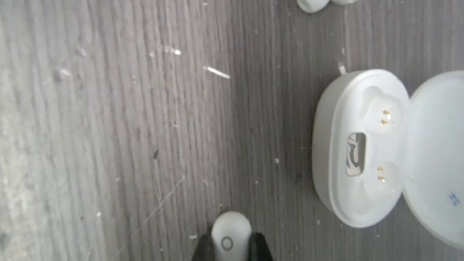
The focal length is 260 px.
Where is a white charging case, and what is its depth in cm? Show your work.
Pixel: (451, 147)
Endpoints: (418, 220), (442, 74)
Apparent size = sqrt((442 - 418)^2 + (220 - 74)^2) = 148 px
True size ≈ 5.7 cm
Depth = focal length * true size / apparent size = 260 * 5.7 / 148 = 10.0 cm
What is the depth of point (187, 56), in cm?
9.3
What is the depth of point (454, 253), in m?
0.156
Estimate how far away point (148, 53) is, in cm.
8.9
